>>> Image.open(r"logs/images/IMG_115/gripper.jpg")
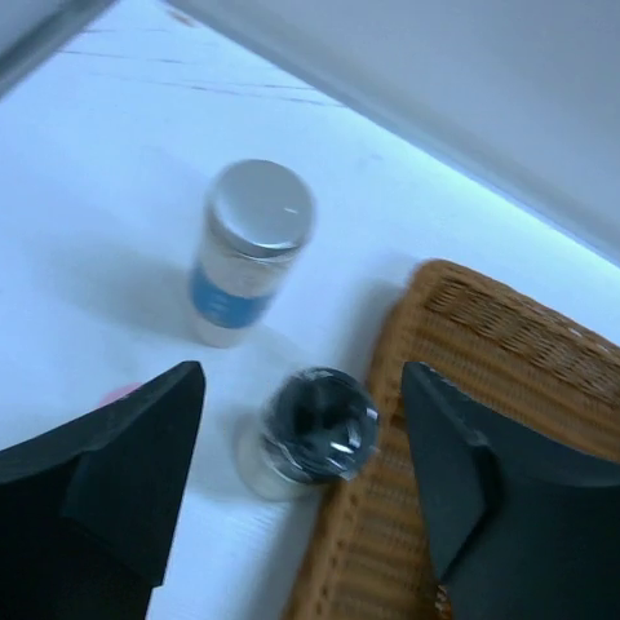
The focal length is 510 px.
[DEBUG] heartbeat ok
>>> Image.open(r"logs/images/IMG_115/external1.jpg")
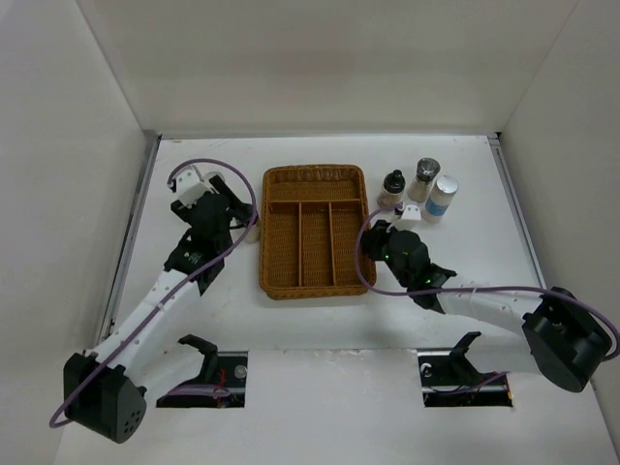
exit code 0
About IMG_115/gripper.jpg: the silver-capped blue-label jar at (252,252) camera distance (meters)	0.263
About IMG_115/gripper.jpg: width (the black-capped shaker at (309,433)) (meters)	0.061
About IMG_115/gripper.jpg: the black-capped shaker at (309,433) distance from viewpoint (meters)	0.266
